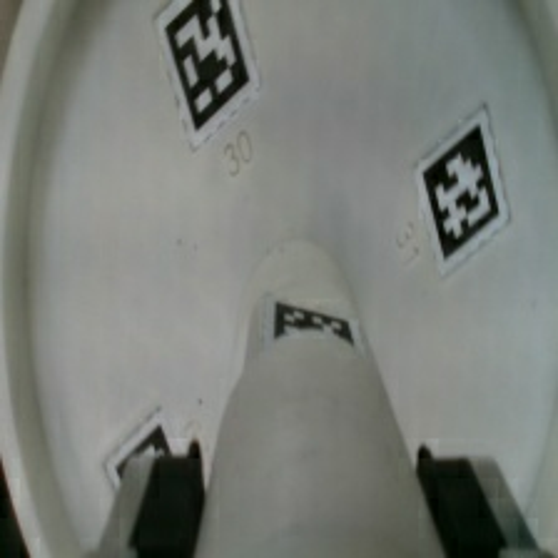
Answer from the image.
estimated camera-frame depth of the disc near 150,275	0.14 meters
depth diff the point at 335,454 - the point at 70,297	-0.08 meters
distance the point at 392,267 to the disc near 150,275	0.09 meters
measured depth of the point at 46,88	0.13 meters
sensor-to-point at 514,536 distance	0.07 meters
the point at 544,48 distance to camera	0.13 meters
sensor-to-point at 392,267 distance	0.14 meters
